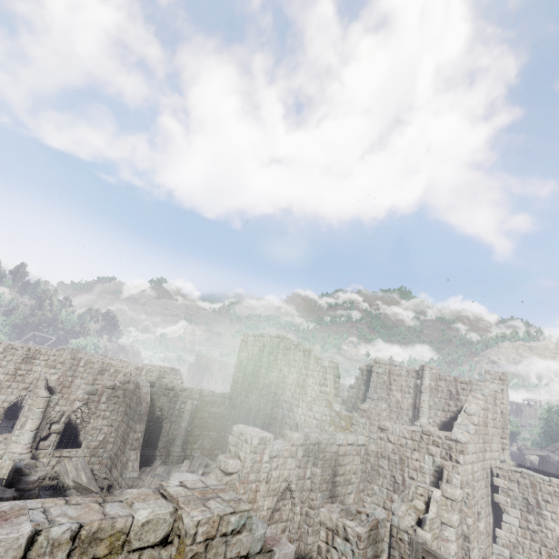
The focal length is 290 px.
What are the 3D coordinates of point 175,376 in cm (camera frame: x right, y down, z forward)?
(-998, 964, 2820)

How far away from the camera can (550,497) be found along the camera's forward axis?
15.8 metres

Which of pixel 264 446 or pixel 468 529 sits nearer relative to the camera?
pixel 264 446

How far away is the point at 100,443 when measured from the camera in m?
20.2

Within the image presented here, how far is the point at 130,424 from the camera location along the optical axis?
1966 centimetres

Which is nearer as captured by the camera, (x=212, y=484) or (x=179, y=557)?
(x=179, y=557)

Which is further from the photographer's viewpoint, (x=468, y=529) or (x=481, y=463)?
(x=481, y=463)

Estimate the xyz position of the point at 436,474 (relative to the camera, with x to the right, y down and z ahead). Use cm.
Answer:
(821, 1032, 1511)

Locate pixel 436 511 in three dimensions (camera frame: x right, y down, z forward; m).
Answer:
(5.87, 8.74, 10.81)

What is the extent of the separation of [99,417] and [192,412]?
6943 millimetres

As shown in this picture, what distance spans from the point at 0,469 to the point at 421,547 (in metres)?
21.8

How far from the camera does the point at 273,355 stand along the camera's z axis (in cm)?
2619

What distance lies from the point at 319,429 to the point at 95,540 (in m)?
19.2

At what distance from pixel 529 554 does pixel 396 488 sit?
762 cm

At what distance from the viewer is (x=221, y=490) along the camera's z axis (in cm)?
563

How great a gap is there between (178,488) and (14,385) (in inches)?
885

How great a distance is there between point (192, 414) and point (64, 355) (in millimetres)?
10916

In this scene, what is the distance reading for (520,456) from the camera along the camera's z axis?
151 feet

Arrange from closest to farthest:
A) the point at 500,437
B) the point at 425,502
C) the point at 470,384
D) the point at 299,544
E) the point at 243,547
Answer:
the point at 243,547 → the point at 425,502 → the point at 299,544 → the point at 500,437 → the point at 470,384

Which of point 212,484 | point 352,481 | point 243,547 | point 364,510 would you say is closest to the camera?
point 243,547

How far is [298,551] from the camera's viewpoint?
12.9 meters

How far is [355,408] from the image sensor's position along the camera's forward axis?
1148 inches

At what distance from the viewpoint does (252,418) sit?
84.4 feet
